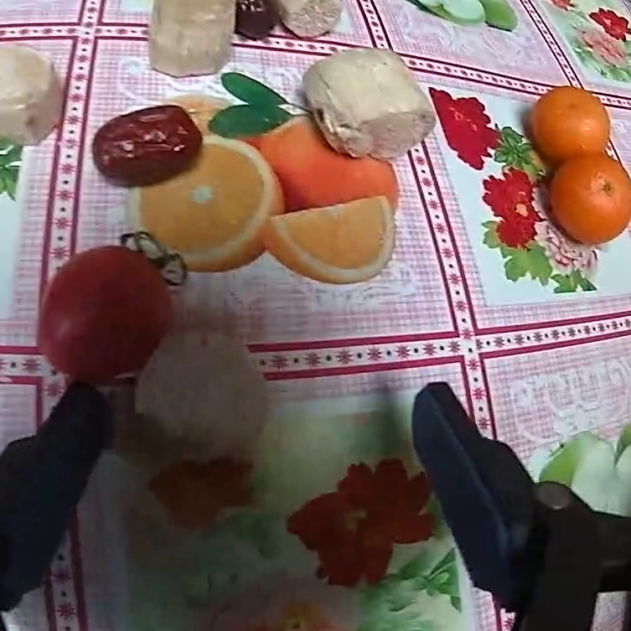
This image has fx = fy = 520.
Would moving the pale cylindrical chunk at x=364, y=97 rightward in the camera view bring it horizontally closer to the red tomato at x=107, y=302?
no

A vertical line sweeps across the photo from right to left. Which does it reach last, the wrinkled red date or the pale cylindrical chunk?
the wrinkled red date

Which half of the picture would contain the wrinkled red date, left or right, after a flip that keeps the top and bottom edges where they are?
right

